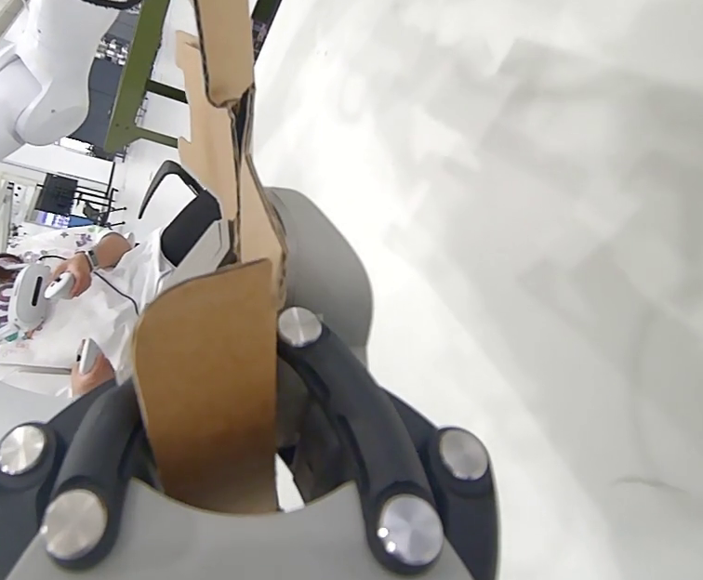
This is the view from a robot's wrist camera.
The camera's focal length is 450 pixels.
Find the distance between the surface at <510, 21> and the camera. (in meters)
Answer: 0.248 meters.
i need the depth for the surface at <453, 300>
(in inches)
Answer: Estimated at 10.7 inches.
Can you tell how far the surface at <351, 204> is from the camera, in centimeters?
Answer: Looks like 37.2 centimeters.
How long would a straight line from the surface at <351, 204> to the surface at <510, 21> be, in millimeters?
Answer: Somewhere around 175 millimeters.
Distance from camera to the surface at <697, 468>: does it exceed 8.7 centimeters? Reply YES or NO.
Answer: YES
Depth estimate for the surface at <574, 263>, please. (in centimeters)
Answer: Approximately 21.4 centimeters.
